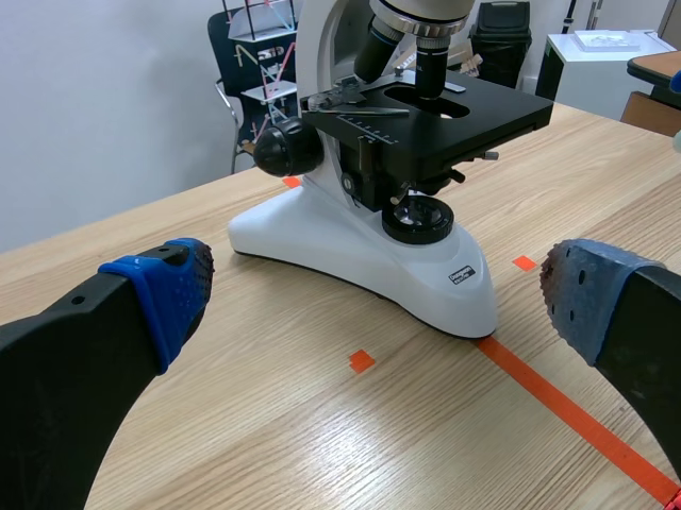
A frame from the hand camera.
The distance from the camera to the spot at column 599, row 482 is 27.8 cm.
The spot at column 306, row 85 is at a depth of 37.8 cm.
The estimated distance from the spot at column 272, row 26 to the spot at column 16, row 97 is 80.0 cm.
